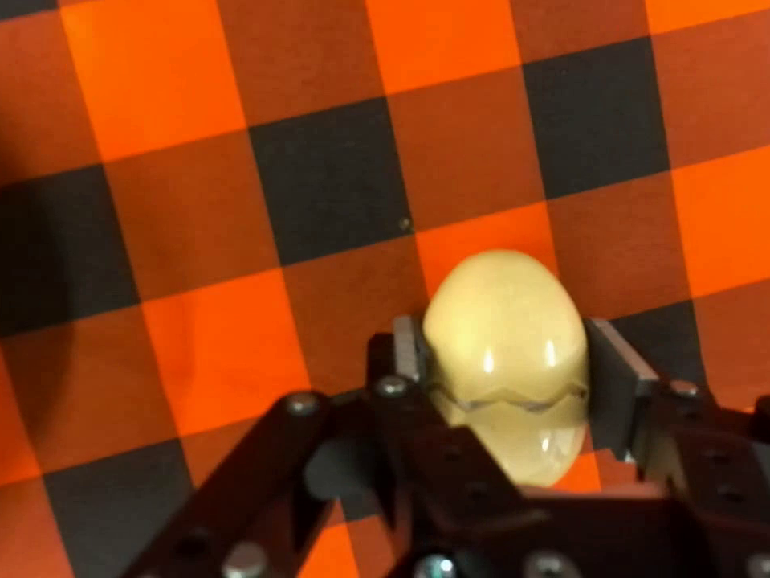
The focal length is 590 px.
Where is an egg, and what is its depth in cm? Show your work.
Pixel: (507, 364)
Edge pixels: (434, 380), (587, 359)
Size in pixels = sqrt((587 - 434)^2 + (380 - 359)^2) = 154 px
Physical size ≈ 4.0 cm
Depth = focal length * physical size / size in pixels = 590 * 4.0 / 154 = 15.3 cm
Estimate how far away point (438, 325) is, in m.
0.156
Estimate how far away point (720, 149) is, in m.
0.186
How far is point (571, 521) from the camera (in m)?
0.092
